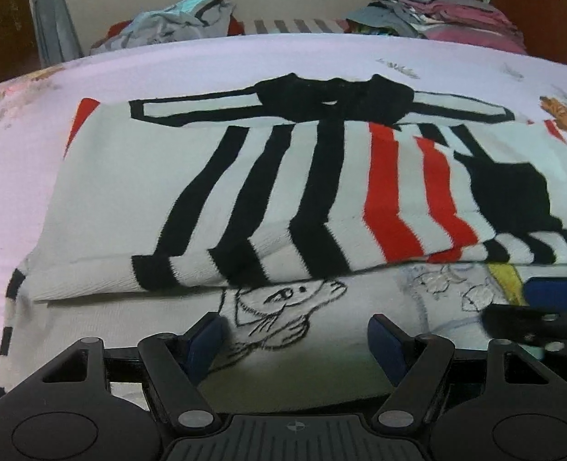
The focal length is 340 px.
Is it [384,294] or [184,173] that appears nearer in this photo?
[384,294]

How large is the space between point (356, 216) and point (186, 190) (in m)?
0.10

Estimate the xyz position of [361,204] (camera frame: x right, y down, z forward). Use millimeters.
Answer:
(44, -15, 188)

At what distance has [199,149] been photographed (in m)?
0.24

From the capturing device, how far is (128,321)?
0.16 m

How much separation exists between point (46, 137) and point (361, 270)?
1.077 feet

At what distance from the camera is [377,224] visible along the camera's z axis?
6.91 inches

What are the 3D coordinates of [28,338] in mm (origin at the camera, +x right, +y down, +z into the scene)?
(-142, 58, 143)

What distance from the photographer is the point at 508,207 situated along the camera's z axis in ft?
0.65

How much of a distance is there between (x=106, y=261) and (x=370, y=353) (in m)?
0.15

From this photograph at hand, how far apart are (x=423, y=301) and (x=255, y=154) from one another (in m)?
0.14

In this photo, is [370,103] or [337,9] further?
[337,9]

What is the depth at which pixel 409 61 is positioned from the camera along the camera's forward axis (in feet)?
1.30

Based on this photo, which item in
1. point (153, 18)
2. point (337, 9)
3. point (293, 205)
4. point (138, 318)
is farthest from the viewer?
point (337, 9)

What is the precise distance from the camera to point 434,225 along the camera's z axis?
0.585 ft

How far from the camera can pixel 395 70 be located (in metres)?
0.37

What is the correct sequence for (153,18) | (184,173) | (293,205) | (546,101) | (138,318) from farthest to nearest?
(153,18) → (546,101) → (184,173) → (293,205) → (138,318)

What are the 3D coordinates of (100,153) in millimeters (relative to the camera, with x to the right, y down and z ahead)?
(-146, -61, 238)

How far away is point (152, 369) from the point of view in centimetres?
7.9

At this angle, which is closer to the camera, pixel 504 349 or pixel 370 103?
pixel 504 349

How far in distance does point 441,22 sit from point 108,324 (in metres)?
1.12

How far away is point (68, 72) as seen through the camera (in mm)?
407

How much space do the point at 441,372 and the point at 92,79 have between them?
0.48m
